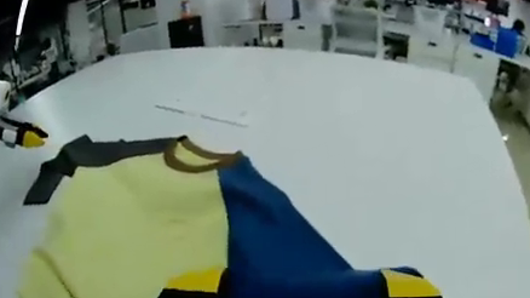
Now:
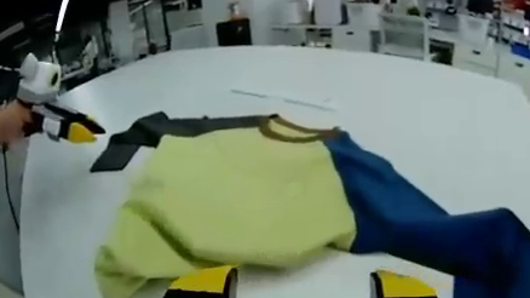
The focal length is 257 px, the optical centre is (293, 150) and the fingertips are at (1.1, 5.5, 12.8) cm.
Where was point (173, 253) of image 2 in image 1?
out of view
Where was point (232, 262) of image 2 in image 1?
out of view
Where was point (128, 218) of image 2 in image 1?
[35, 266]
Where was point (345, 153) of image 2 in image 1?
[235, 185]
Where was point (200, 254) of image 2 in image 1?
out of view
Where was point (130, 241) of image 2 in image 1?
[35, 290]
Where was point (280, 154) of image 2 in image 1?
[176, 187]
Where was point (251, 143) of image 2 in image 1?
[152, 174]
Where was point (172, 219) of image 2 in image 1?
[66, 269]
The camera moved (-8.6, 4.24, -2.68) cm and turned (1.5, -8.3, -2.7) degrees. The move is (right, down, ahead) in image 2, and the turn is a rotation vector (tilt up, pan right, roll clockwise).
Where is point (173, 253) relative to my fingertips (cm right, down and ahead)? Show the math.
In image 1: out of view, so can't triangulate
Estimated depth: about 18.8 cm
Right of the camera: about -10.2 cm
Down from the camera: about 8.7 cm
Offset = (right, down, depth) - fingertips = (-10.2, 8.7, 18.8) - (1.1, 5.5, 12.8) = (-11.3, 3.2, 6.0) cm
Between the fingers? no
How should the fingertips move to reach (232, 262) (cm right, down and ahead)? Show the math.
In image 1: out of view, so can't triangulate
Estimated depth: about 18.8 cm
Right of the camera: about -4.8 cm
Down from the camera: about 8.9 cm
Offset = (right, down, depth) - fingertips = (-4.8, 8.9, 18.8) - (1.1, 5.5, 12.8) = (-5.9, 3.4, 6.0) cm
Between the fingers? no
